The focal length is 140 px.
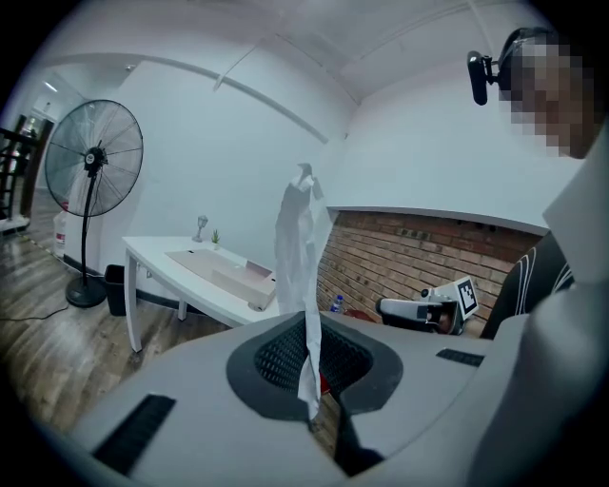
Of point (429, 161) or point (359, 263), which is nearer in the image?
point (429, 161)

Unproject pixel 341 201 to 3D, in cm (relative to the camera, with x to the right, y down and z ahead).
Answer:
(30.5, -36.0, 121.6)

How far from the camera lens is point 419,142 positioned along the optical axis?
0.703 meters

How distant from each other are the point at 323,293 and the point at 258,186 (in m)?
1.099

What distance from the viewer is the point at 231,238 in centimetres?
114.0

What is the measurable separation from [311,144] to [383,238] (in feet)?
3.827

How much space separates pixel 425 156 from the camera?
0.657 m

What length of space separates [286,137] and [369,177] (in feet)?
2.807

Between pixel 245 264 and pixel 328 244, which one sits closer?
pixel 245 264

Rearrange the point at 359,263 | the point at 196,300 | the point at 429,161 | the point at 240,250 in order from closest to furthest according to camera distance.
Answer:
1. the point at 196,300
2. the point at 429,161
3. the point at 359,263
4. the point at 240,250

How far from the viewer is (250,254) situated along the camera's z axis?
1.244 metres

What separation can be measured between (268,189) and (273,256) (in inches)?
24.42

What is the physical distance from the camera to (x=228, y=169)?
1.019 m

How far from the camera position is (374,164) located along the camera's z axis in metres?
1.002

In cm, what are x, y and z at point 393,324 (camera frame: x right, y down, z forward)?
(12.9, 12.3, 17.7)

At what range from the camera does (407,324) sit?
16.1 centimetres

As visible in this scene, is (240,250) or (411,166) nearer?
(411,166)

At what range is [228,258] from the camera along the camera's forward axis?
0.810 m

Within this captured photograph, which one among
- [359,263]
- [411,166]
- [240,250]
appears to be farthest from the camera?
[240,250]

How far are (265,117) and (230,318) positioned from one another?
1532mm

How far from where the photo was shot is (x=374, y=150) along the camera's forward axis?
1032 millimetres

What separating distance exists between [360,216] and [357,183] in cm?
28.2

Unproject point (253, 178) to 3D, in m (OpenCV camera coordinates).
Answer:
(-0.453, -0.549, 1.133)
